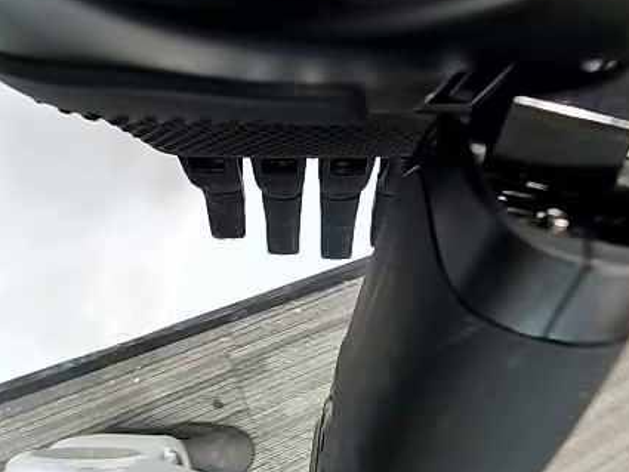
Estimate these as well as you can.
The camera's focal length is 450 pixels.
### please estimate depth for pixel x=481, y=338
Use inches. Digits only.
2.2

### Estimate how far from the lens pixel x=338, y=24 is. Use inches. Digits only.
1.9

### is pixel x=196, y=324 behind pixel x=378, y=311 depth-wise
Yes.

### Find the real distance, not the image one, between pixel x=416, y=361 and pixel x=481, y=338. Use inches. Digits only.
0.5

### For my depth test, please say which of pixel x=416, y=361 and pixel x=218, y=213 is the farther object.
pixel x=218, y=213

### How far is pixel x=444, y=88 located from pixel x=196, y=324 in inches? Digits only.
21.0

